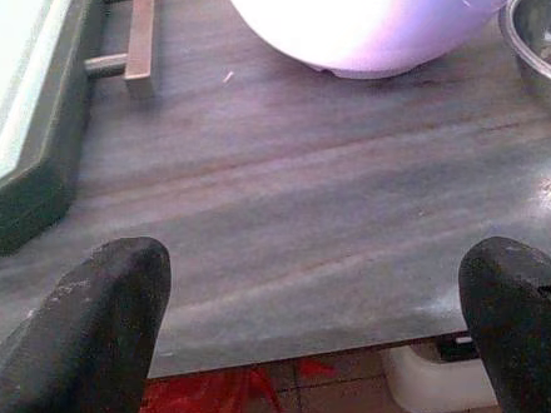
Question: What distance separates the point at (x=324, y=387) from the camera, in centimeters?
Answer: 87.1 centimeters

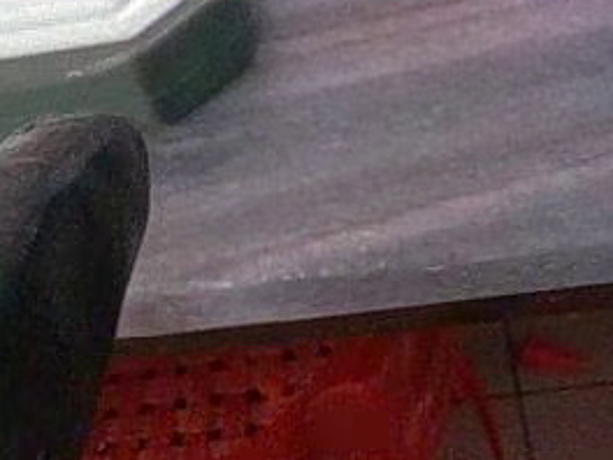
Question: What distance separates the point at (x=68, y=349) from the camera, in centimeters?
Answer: 8.0 centimeters

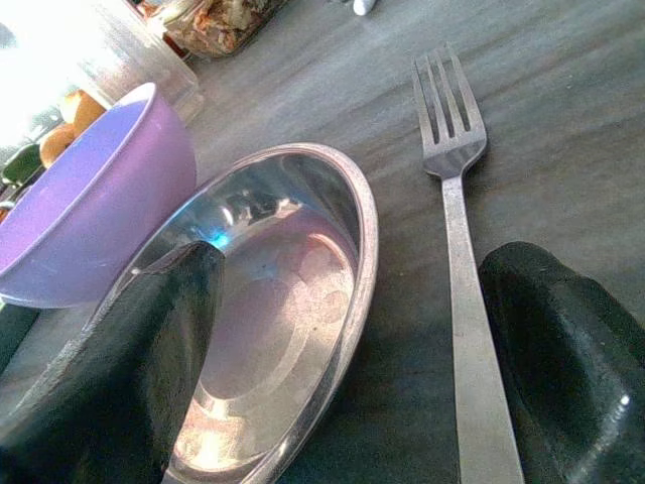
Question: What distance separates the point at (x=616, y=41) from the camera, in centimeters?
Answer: 12.4 centimeters

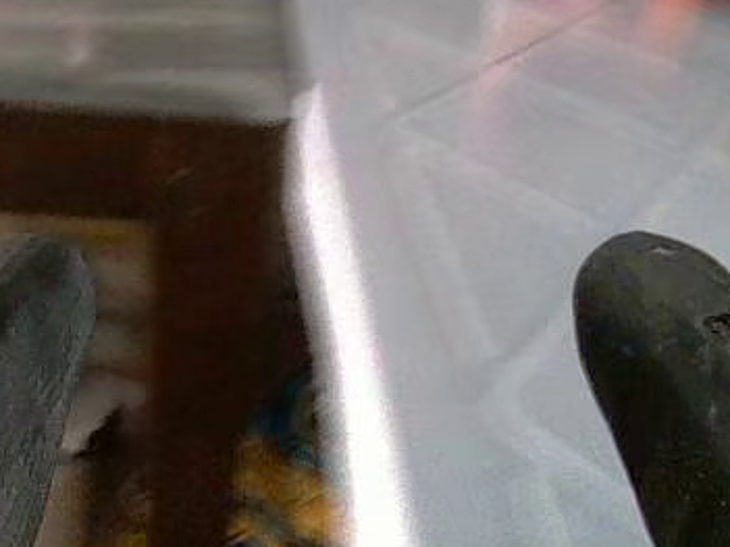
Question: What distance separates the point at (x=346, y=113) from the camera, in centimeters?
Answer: 35.7 centimeters

